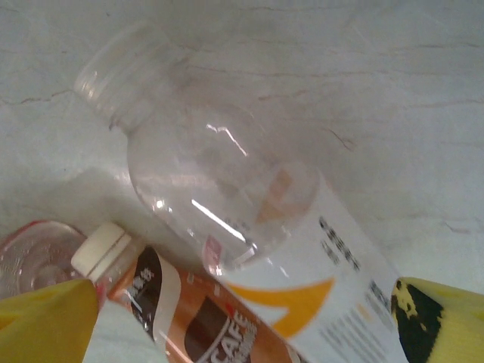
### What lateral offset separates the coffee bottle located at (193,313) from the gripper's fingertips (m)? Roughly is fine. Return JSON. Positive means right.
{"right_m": -0.03}

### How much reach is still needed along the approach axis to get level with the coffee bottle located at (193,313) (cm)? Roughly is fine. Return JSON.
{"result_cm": 5}

